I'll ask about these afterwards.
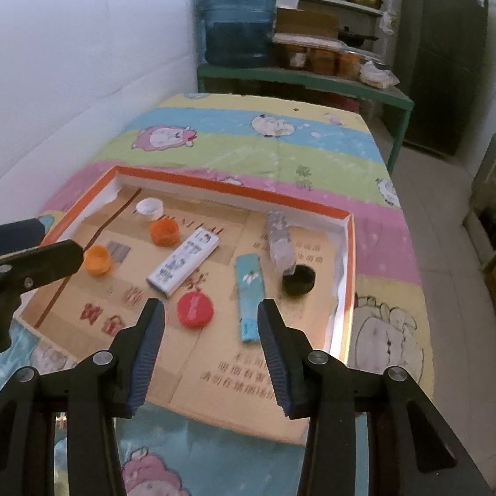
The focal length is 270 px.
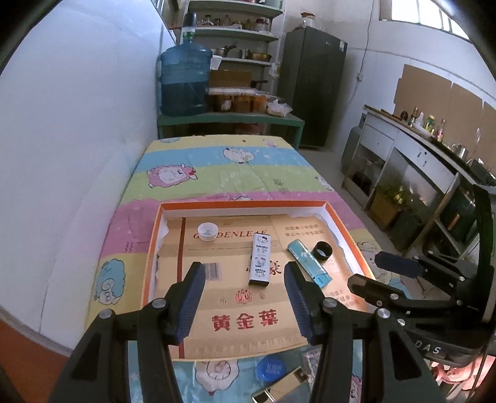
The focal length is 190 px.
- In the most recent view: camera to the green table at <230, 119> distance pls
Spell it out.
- eighty-nine centimetres
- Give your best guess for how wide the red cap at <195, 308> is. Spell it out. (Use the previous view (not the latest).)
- three centimetres
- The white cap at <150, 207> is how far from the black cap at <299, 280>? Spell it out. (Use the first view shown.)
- eighteen centimetres
